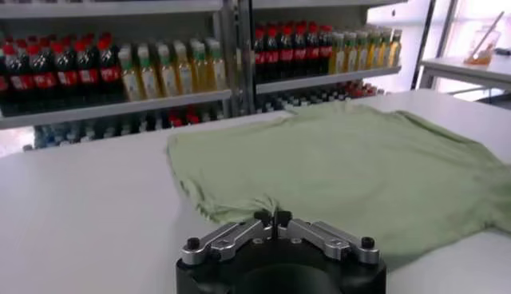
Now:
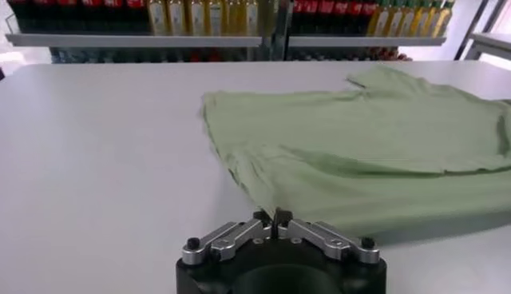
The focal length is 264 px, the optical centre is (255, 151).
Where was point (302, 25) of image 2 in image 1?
[267, 73]
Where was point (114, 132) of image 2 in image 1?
[84, 213]
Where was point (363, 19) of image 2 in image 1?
[322, 61]
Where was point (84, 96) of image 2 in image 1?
[57, 180]
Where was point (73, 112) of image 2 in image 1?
[46, 198]
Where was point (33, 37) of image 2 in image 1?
[16, 119]
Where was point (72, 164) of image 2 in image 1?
[41, 253]
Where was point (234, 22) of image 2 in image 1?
[204, 80]
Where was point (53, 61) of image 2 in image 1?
[36, 137]
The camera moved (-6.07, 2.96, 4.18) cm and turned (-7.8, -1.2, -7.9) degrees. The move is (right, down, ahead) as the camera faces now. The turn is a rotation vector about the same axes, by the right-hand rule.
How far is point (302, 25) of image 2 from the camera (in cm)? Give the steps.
In image 1: (267, 73)
Lens distortion: small
Corrected for the turn = (267, 73) rotated by (7.8, 1.2, 7.9) degrees = (287, 35)
Parallax in x = 287 - 302 = -15 px
Pixels from centre = 287 - 255 = 32 px
Depth = (focal length × move right - pixels from centre × move ahead) / parallax = (264 × (-6.07) - 32 × 4.18) / (-15) = (-1602.48 - 133.76) / (-15) = -1736.24 / (-15) = 115.7 cm
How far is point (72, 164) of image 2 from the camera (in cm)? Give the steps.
In image 1: (41, 253)
Lens distortion: small
Corrected for the turn = (41, 253) rotated by (7.8, 1.2, 7.9) degrees = (48, 184)
Parallax in x = 48 - 72 = -24 px
Pixels from centre = 48 - 255 = -207 px
Depth = (focal length × move right - pixels from centre × move ahead) / parallax = (264 × (-6.07) - (-207) × 4.18) / (-24) = (-1602.48 - (-865.26)) / (-24) = -737.22 / (-24) = 30.7 cm
